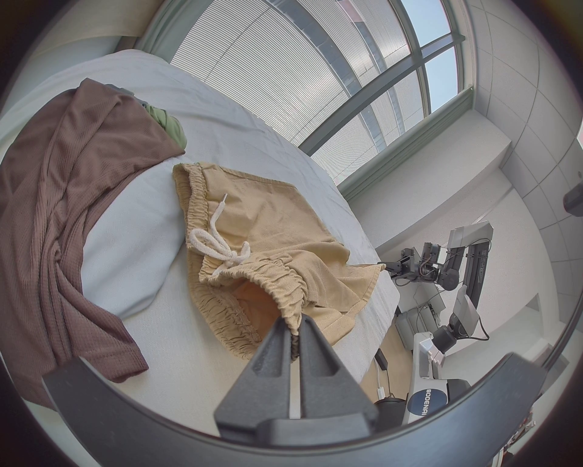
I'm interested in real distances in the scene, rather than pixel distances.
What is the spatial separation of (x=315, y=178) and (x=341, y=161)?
96.0 centimetres

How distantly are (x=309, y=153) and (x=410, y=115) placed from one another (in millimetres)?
1419

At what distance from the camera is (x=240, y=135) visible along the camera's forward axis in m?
0.497

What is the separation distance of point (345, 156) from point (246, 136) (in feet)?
4.866

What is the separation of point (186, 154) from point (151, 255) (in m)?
0.234

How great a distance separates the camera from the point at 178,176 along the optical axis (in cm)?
18.0

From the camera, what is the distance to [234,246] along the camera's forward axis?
22.0cm

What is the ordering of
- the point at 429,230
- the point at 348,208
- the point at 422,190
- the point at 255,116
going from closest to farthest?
the point at 255,116 < the point at 348,208 < the point at 422,190 < the point at 429,230

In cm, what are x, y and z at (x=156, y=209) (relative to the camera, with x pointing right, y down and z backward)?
(-15.2, -2.9, -14.3)

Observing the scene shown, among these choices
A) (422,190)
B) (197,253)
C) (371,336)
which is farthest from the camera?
(422,190)

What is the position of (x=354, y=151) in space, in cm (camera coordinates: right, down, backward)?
(73.5, -96.8, -162.0)

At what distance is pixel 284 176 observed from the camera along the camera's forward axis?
57.4 cm

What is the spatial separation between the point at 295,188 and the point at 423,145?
94.05 inches

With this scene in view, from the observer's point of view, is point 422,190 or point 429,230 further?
point 429,230

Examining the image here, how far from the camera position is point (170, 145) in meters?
0.192

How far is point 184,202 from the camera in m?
0.181

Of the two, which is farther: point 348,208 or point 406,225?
point 406,225

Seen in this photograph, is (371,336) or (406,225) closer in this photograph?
(371,336)

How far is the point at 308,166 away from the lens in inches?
42.21

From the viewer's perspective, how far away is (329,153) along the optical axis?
156.1 centimetres

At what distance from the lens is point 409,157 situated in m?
1.745

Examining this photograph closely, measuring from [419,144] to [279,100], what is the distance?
1905 mm

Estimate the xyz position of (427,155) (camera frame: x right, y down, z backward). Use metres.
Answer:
(1.889, -1.094, -1.597)
